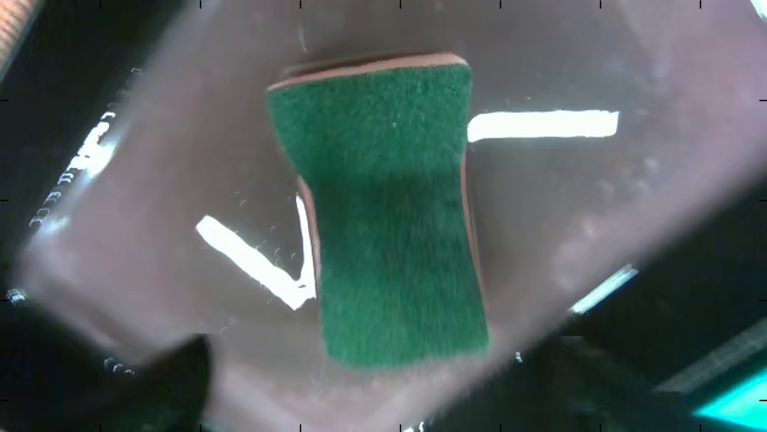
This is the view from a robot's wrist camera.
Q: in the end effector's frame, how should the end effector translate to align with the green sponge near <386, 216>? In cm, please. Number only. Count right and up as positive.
+0.1, +2.4

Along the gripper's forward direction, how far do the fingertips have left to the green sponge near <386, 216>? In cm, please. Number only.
2.9

